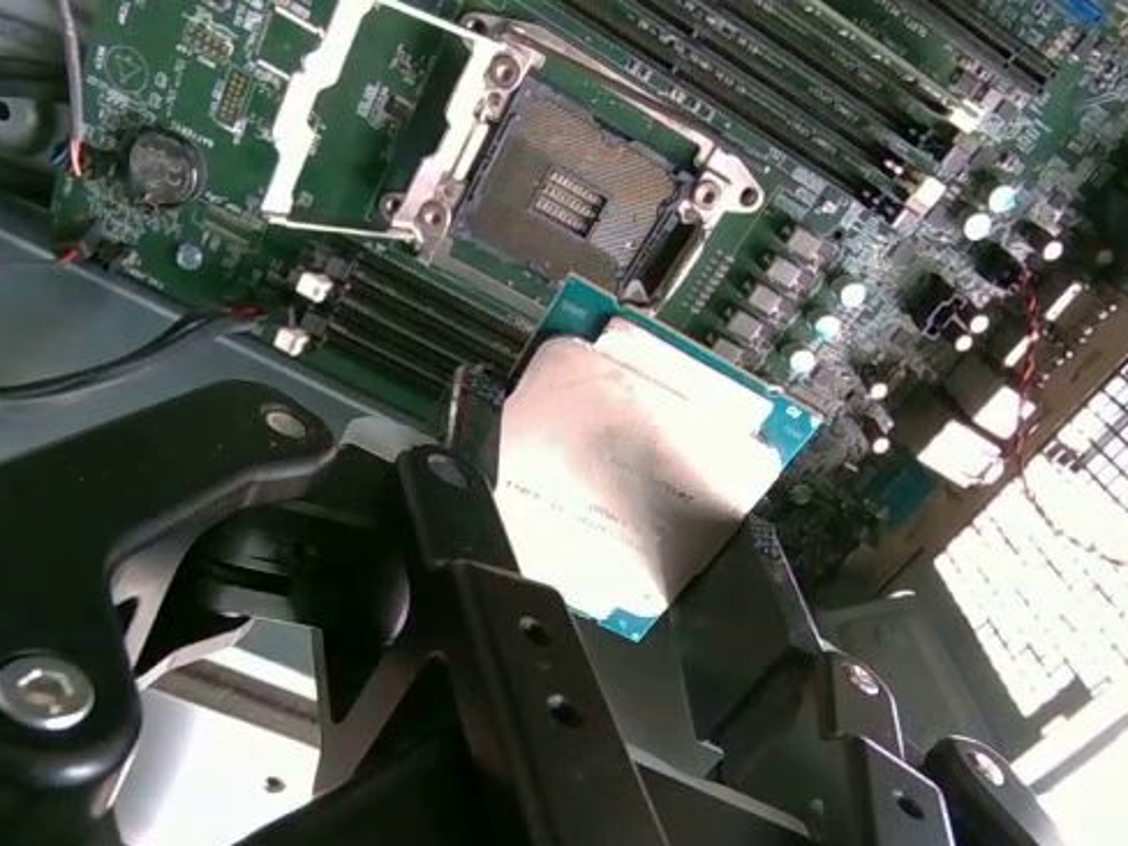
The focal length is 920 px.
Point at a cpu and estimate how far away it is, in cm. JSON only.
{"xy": [643, 451], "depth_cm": 14.6}
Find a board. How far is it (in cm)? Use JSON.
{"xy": [169, 70], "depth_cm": 26.5}
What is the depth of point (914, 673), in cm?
27.8
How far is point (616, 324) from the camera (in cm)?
14.1
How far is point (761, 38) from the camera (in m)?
0.255
